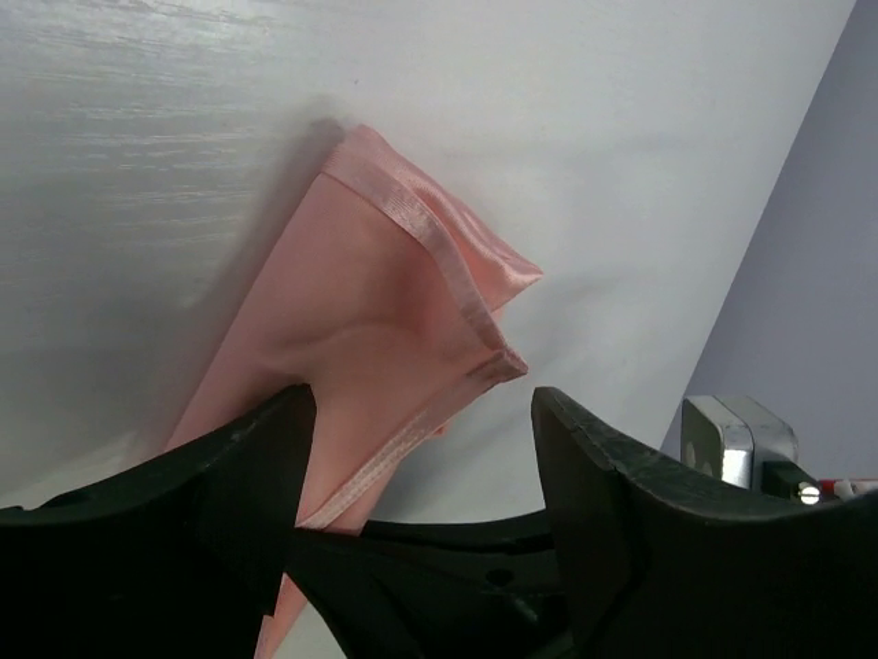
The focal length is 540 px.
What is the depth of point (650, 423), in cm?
53.1
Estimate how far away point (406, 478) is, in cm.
24.2
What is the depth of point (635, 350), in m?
0.395
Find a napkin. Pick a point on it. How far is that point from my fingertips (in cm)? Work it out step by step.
Where the fingertips would meet: pixel (421, 395), depth ~ 14.9 cm
Napkin: pixel (384, 302), depth ~ 15.5 cm
Ahead = object depth - fingertip depth = 15.5 - 14.9 = 0.6 cm
Right of the fingertips ~ -1.1 cm
Down from the fingertips ~ -2.6 cm
Straight-line distance = sqrt(ahead**2 + right**2 + down**2) = sqrt(0.6**2 + (-1.1)**2 + (-2.6)**2) = 2.9 cm
